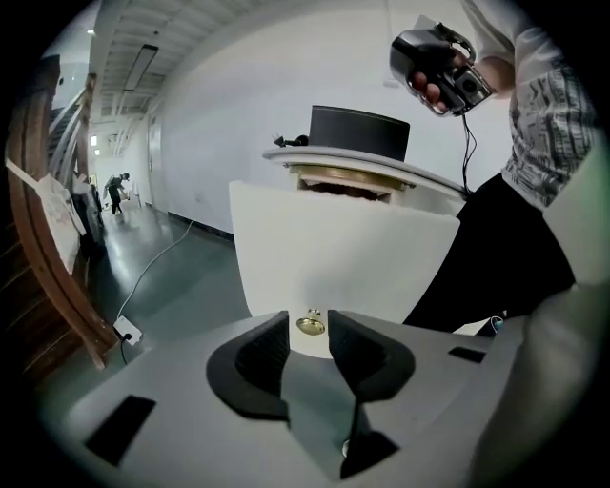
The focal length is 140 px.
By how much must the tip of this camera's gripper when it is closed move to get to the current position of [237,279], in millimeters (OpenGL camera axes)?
(-484, -214, -830)

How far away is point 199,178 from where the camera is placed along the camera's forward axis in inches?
49.81

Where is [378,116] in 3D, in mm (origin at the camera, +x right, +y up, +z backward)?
(145, 248, -211)

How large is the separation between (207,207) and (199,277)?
85.1 cm

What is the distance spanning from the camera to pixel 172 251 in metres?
1.114

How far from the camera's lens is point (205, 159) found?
1.144 metres

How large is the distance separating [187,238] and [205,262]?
616mm

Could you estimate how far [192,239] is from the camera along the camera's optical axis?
1.334 metres

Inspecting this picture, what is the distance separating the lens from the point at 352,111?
0.216m

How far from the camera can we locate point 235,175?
1070mm

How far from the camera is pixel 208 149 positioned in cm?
108.5

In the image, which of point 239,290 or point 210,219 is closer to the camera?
point 239,290

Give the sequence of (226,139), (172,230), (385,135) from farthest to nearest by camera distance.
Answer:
(172,230)
(226,139)
(385,135)

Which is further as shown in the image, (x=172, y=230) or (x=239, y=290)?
(x=172, y=230)

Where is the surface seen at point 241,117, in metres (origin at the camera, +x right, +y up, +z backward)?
(-0.495, 0.967, -0.854)

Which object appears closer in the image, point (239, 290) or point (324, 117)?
point (324, 117)

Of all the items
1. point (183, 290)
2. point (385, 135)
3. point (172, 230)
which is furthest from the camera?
point (172, 230)

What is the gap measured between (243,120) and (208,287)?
1253 mm

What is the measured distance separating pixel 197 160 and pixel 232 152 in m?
0.575

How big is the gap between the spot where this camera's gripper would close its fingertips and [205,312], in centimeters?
88.0

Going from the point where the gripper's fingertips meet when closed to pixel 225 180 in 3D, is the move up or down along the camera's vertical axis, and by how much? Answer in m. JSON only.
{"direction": "up", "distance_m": 0.603}

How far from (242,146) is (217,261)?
947 millimetres

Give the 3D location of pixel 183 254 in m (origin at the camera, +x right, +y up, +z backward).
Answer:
(-1.134, -0.113, -1.100)

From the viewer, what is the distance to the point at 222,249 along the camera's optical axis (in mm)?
1226

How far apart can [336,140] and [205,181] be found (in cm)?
153.8

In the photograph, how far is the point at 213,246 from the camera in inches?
49.37

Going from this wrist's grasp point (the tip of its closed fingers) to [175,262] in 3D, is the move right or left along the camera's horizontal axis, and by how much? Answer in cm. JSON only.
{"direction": "left", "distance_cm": 112.4}
